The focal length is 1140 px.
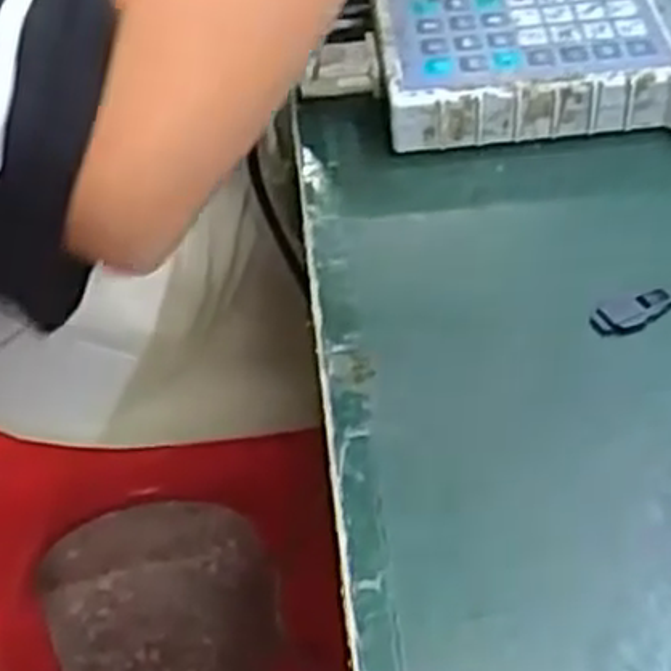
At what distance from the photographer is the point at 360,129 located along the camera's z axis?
0.495m

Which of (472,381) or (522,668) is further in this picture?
(472,381)

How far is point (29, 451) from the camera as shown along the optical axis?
2.503ft

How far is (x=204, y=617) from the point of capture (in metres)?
1.142

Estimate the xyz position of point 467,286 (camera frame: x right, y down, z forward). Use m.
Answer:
(0.050, -0.019, 0.430)

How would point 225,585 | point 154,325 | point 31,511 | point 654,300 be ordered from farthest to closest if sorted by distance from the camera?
point 225,585 > point 31,511 > point 154,325 > point 654,300

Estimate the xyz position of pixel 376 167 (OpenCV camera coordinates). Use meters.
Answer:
(0.018, -0.072, 0.486)

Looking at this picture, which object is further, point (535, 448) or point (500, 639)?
point (535, 448)

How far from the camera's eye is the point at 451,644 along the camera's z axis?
1.103ft

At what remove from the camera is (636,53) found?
1.561ft

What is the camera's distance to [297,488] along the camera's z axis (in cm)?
80.5

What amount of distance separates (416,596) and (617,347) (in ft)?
0.402

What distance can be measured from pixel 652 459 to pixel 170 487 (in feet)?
1.608

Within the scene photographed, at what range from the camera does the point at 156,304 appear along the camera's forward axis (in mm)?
650

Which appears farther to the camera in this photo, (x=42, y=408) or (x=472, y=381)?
(x=42, y=408)

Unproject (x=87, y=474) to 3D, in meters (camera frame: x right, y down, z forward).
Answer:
(-0.164, 0.092, 0.767)

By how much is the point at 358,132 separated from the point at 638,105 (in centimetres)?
11.9

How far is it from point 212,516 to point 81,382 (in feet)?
1.793

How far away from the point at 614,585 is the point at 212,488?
1.632 feet

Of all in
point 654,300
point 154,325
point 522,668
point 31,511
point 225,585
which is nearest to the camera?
point 522,668

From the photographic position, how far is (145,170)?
391 mm

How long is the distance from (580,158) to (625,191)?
0.029m

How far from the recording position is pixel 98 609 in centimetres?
115.2
